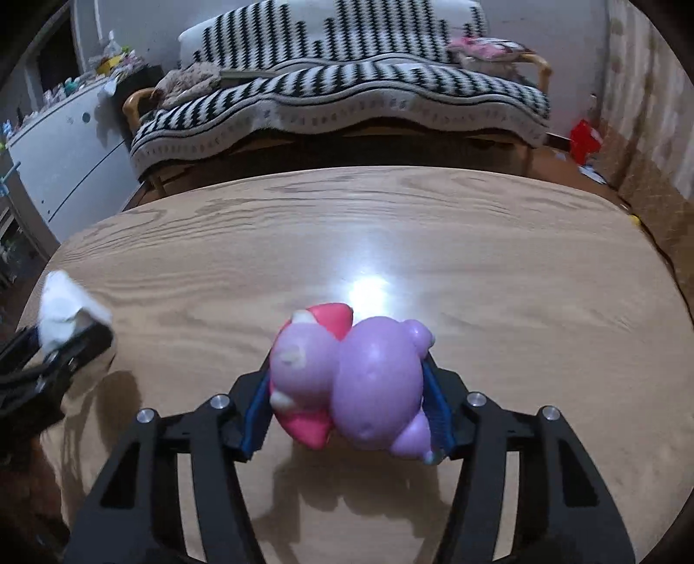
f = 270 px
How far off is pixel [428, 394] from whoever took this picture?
88 millimeters.

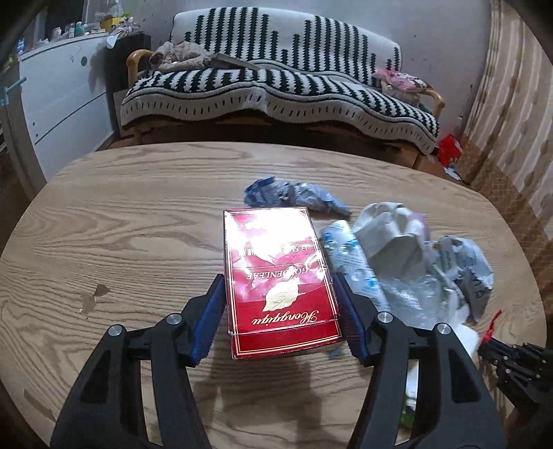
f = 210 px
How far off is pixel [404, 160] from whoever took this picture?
1491 millimeters.

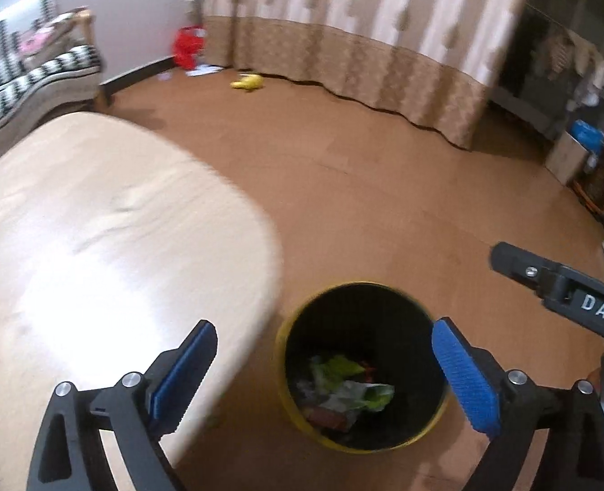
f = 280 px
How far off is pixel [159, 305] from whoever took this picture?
144 millimeters.

